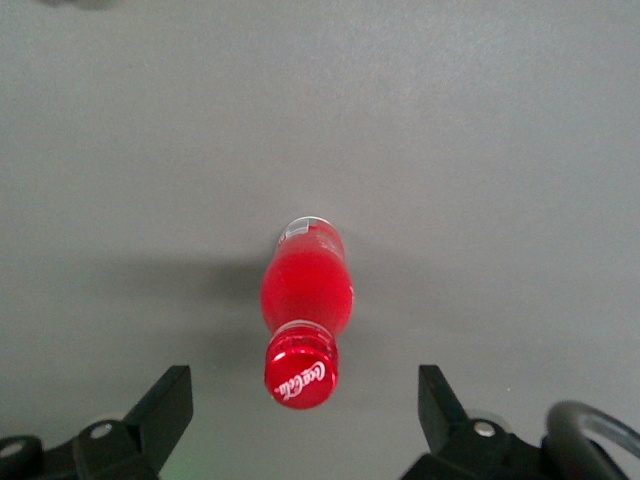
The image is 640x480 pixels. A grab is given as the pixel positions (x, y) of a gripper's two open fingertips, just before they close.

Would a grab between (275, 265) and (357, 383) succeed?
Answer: Yes

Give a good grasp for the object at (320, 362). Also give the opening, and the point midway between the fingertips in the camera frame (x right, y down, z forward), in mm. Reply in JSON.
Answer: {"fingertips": [[244, 322], [360, 320]], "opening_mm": 48, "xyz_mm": [-9, 34, 160]}

